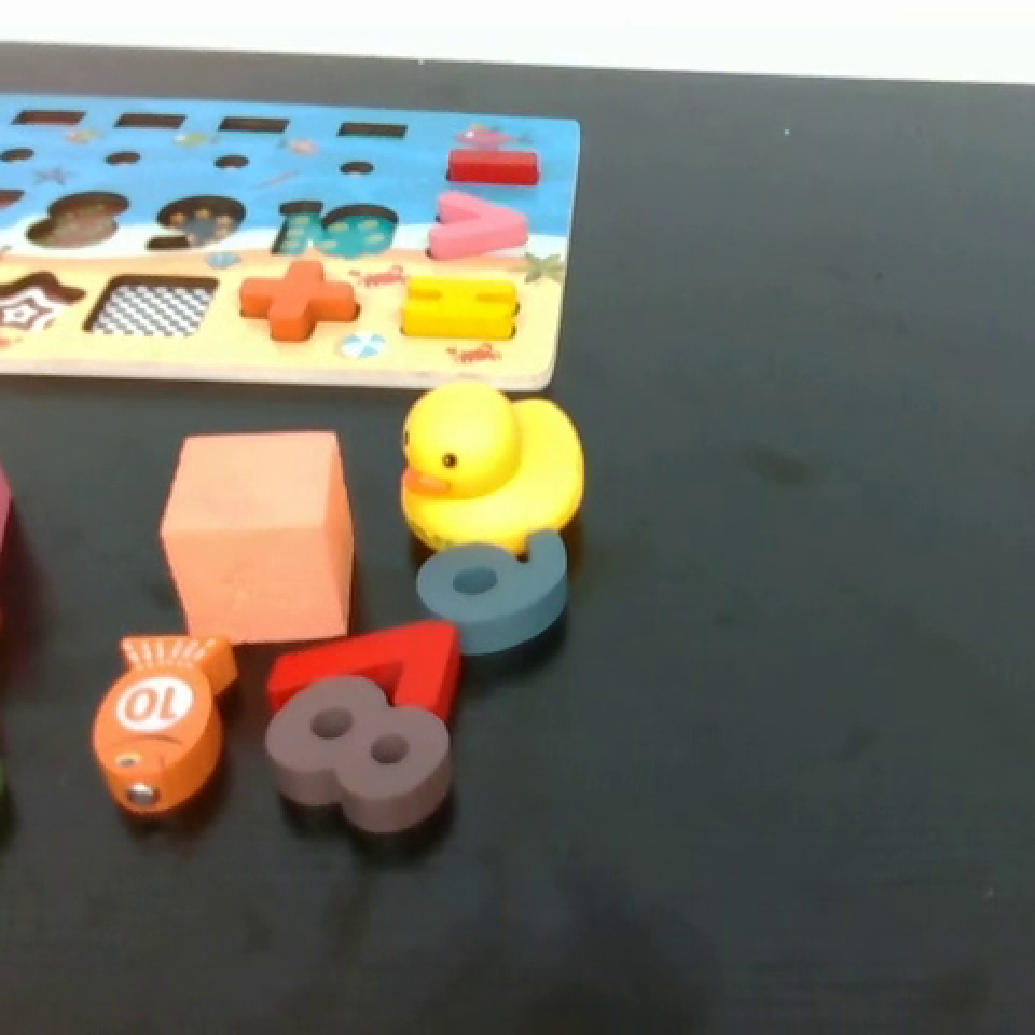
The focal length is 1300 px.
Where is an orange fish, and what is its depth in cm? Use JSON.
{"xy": [156, 734], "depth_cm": 25.9}
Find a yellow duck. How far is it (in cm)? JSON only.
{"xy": [497, 464], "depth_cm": 29.7}
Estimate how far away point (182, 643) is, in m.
0.279
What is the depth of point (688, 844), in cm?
25.8
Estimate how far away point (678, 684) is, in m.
0.287
